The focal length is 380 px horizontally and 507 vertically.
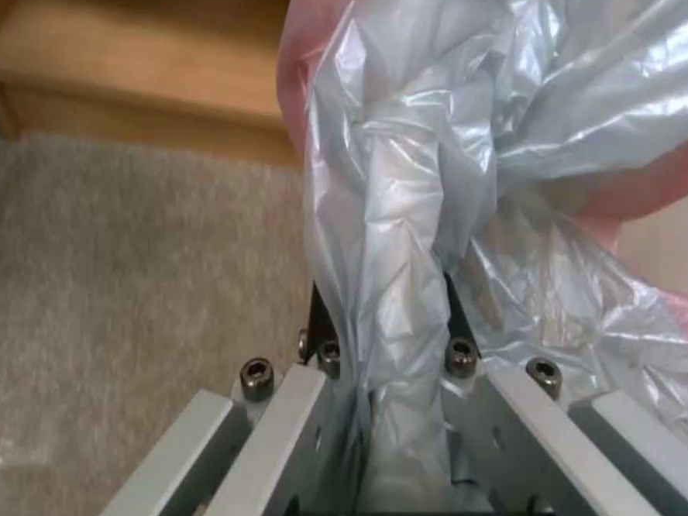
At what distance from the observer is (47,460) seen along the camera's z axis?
0.269 meters

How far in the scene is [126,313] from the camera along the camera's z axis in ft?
1.059

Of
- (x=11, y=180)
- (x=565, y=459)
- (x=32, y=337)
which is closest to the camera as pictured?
(x=565, y=459)

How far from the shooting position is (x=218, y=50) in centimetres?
39.3

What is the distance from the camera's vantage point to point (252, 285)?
36.4 centimetres

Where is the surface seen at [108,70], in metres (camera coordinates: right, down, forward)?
(-0.218, -0.131, 0.348)

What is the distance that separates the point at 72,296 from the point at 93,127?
0.134 meters

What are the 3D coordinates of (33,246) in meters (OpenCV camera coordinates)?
(-0.272, -0.007, 0.327)

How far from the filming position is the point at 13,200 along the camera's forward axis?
0.340 meters

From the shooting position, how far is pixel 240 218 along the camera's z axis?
15.35 inches

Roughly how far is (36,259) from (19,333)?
0.173ft

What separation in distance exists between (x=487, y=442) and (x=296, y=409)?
0.146 ft

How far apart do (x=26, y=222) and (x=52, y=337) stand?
9.3cm

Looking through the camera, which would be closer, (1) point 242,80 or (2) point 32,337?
(2) point 32,337

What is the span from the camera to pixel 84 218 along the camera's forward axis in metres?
0.348

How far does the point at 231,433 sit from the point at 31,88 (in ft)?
1.307

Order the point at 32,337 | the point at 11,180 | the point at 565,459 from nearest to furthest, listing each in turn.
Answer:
the point at 565,459 → the point at 32,337 → the point at 11,180

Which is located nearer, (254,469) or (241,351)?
(254,469)

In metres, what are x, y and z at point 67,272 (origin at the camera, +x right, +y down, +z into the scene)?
(-0.240, 0.009, 0.325)

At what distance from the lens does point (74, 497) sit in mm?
265

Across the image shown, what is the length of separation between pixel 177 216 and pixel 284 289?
0.388 feet

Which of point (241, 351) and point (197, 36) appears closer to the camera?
point (241, 351)

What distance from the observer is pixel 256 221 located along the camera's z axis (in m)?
0.393
